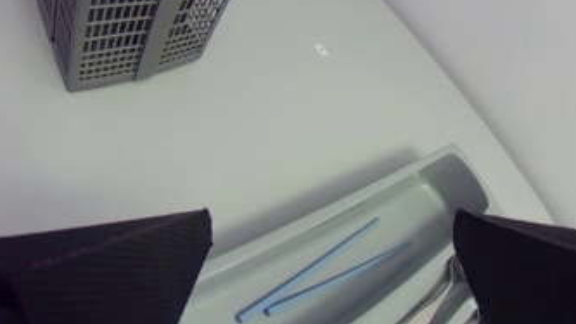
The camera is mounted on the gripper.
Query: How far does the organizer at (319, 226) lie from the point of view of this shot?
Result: Roughly 29.2 cm from the viewpoint.
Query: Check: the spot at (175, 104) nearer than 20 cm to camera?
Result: Nope
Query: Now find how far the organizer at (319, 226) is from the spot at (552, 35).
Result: ~50.4 cm
